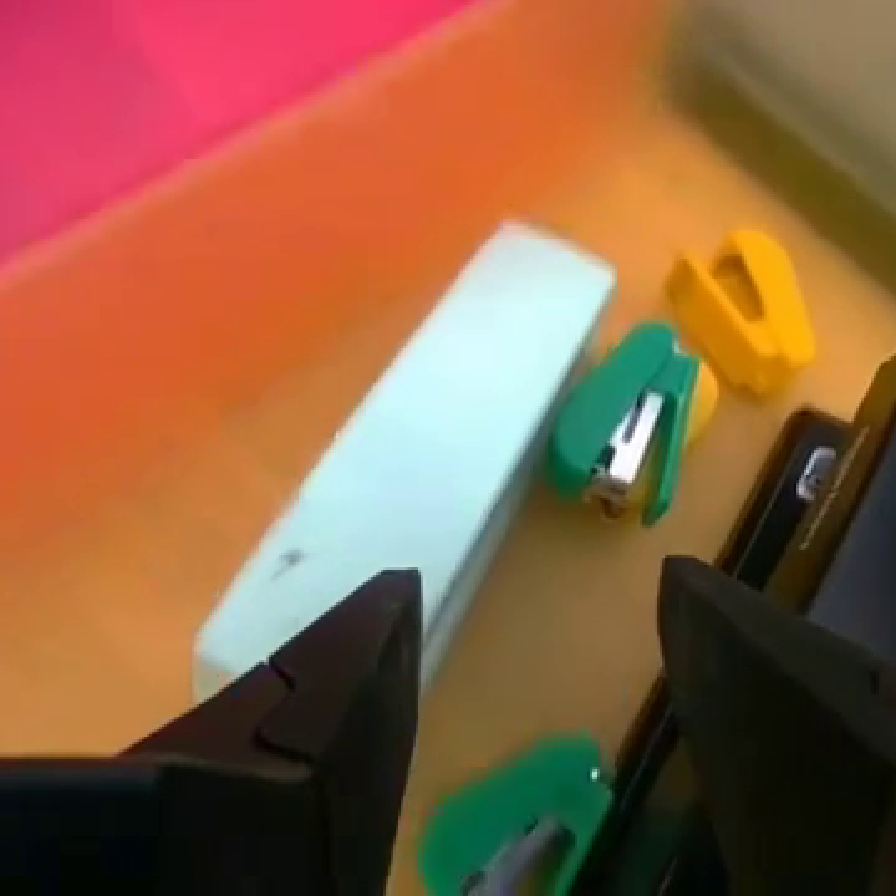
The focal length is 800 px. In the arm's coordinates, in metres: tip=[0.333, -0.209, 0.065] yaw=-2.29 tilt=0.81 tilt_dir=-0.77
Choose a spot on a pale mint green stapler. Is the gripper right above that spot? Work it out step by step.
Pale mint green stapler: at (411, 474)
Where the gripper would land: (489, 681)
Gap right in the image ≈ -0.018 m
Gap up in the image ≈ 0.022 m
Image right, in the arm's axes = (cos(yaw), sin(yaw)) = (cos(-2.29), sin(-2.29)) = (-0.659, -0.752)
Image up, in the arm's axes = (-sin(yaw), cos(yaw)) = (0.752, -0.659)
Move = gap right × image right + gap up × image up = -0.018 × (-0.659, -0.752) + 0.022 × (0.752, -0.659) = (0.028, -0.001) m
Goal = tip + move = (0.333, -0.209) + (0.028, -0.001) = (0.361, -0.210) m
Length of the move = √(0.028² + (-0.001)²) = 0.028 m
Lined up (within 0.02 m)? 0.028 ≥ 0.02, so no
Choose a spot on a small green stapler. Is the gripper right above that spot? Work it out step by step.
Small green stapler: at (630, 434)
Where the gripper would land: (489, 681)
Gap right in the image ≈ 0.026 m
Gap up in the image ≈ 0.044 m
Image right, in the arm's axes = (cos(yaw), sin(yaw)) = (cos(-2.29), sin(-2.29)) = (-0.659, -0.752)
Image up, in the arm's axes = (-sin(yaw), cos(yaw)) = (0.752, -0.659)
Move = gap right × image right + gap up × image up = 0.026 × (-0.659, -0.752) + 0.044 × (0.752, -0.659) = (0.016, -0.049) m
Goal = tip + move = (0.333, -0.209) + (0.016, -0.049) = (0.349, -0.258) m
Length of the move = √(0.016² + (-0.049)²) = 0.052 m
Lined up (within 0.02 m)? 0.052 ≥ 0.02, so no
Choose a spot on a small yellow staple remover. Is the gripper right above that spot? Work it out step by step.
Small yellow staple remover: at (745, 299)
Where the gripper would land: (489, 681)
Gap right in the image ≈ 0.065 m
Gap up in the image ≈ 0.093 m
Image right, in the arm's axes = (cos(yaw), sin(yaw)) = (cos(-2.29), sin(-2.29)) = (-0.659, -0.752)
Image up, in the arm's axes = (-sin(yaw), cos(yaw)) = (0.752, -0.659)
Move = gap right × image right + gap up × image up = 0.065 × (-0.659, -0.752) + 0.093 × (0.752, -0.659) = (0.027, -0.110) m
Goal = tip + move = (0.333, -0.209) + (0.027, -0.110) = (0.360, -0.319) m
Length of the move = √(0.027² + (-0.110)²) = 0.113 m
Lined up (within 0.02 m)? 0.113 ≥ 0.02, so no
